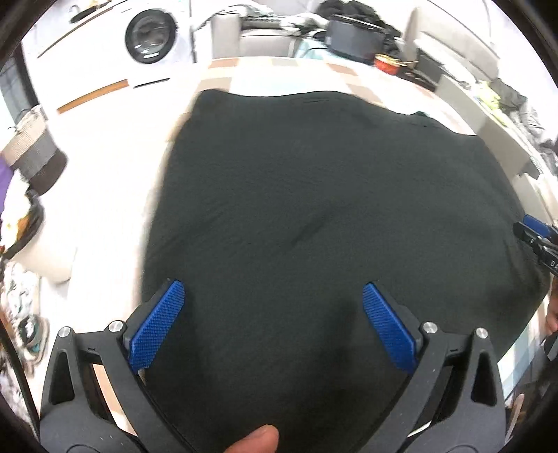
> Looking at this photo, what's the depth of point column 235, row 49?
125.7cm
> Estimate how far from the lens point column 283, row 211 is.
16.6cm
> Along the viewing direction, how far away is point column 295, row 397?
9.8cm
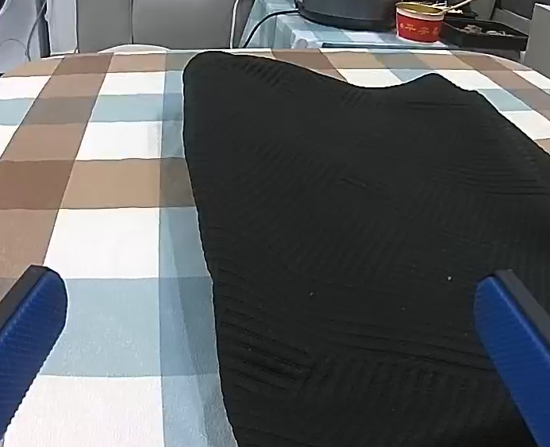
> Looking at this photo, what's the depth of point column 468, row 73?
62.4cm
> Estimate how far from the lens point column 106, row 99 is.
46.9cm
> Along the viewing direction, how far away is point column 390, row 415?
18.6cm
